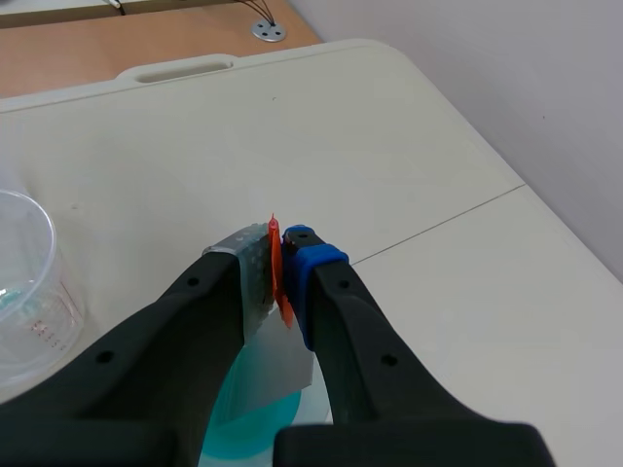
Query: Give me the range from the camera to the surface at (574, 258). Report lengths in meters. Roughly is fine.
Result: 0.36 m or so.
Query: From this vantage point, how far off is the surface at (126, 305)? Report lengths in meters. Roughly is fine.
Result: It's 0.26 m away.
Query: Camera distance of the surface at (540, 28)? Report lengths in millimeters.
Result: Looks like 464 mm.
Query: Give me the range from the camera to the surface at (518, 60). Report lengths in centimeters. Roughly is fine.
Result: That's 50 cm.
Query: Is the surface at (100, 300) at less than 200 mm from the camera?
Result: No
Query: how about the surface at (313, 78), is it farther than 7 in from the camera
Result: Yes
